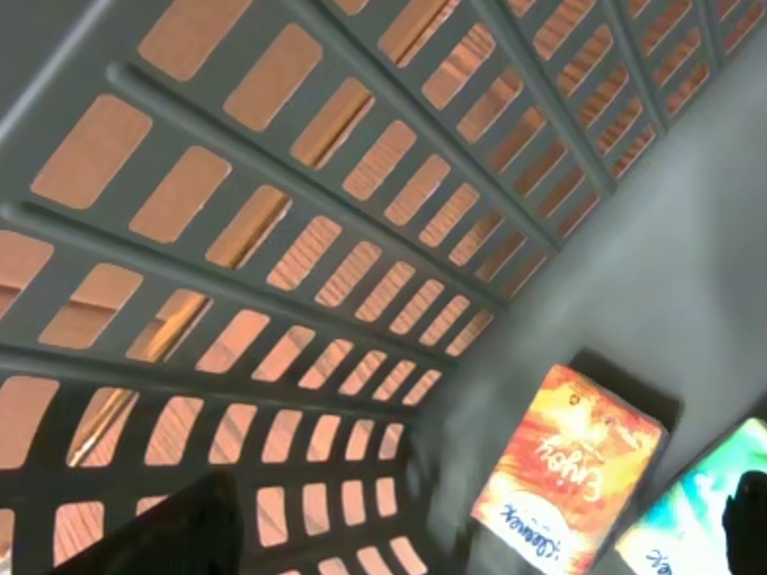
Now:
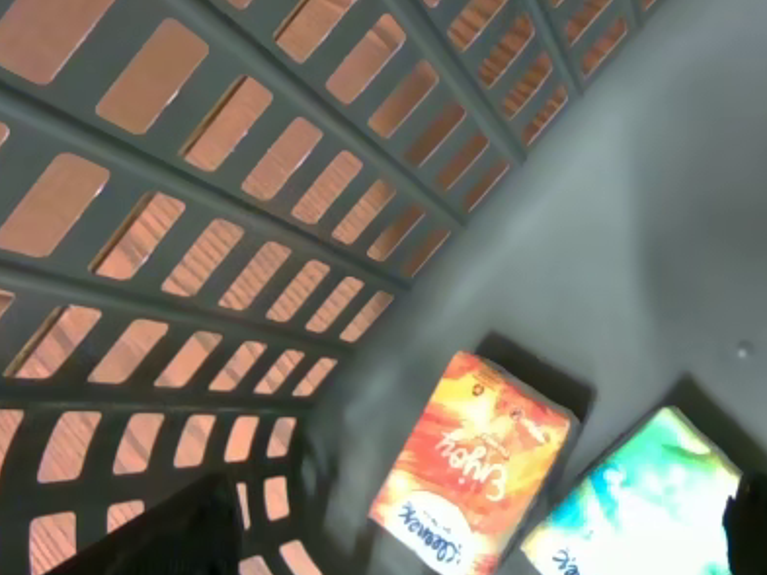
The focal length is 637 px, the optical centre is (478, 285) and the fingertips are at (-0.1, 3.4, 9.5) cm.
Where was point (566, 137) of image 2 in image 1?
[651, 171]
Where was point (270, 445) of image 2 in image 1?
[381, 447]
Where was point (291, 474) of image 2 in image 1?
[398, 475]
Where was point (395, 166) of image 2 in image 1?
[504, 196]
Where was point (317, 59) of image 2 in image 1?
[453, 104]
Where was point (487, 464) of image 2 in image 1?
[583, 468]
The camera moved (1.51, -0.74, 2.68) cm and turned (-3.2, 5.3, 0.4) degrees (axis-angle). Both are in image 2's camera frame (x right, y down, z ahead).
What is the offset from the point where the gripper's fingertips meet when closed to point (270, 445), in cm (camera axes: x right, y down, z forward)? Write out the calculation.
Match in image 1: (381, 447)
Lens distortion: small
With the camera's turn undone = (381, 447) rotated by (3.2, -5.3, -0.4) degrees = (322, 413)
Parallax in x = 322 - 270 = 52 px
Pixels from centre = 322 - 478 = -156 px
Depth = (focal length · move right - pixels from centre · move ahead) / parallax = (637 · 1.51 - (-156) · 2.68) / 52 = (961.87 - (-418.08)) / 52 = 1379.95 / 52 = 26.5 cm
Right of the camera = (x - centre x) · depth / focal length = (270 - 478) · 26.5 / 637 = -8.7 cm
Down from the camera = (y - centre y) · depth / focal length = (445 - 285) · 26.5 / 637 = 6.7 cm
Offset = (right, down, depth) - fingertips = (-8.7, 6.7, 26.5) - (-0.1, 3.4, 9.5) = (-8.6, 3.3, 17.0) cm
Between the fingers? no
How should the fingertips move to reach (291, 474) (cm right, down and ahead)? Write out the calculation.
Match in image 1: (398, 475)
Lens distortion: small
With the camera's turn undone = (398, 475) rotated by (3.2, -5.3, -0.4) degrees = (340, 440)
Parallax in x = 340 - 291 = 49 px
Pixels from centre = 340 - 478 = -138 px
Depth = (focal length · move right - pixels from centre · move ahead) / parallax = (637 · 1.51 - (-138) · 2.68) / 49 = (961.87 - (-369.84)) / 49 = 1331.71 / 49 = 27.2 cm
Right of the camera = (x - centre x) · depth / focal length = (291 - 478) · 27.2 / 637 = -8.0 cm
Down from the camera = (y - centre y) · depth / focal length = (474 - 285) · 27.2 / 637 = 8.1 cm
Offset = (right, down, depth) - fingertips = (-8.0, 8.1, 27.2) - (-0.1, 3.4, 9.5) = (-7.9, 4.7, 17.7) cm
Between the fingers? no
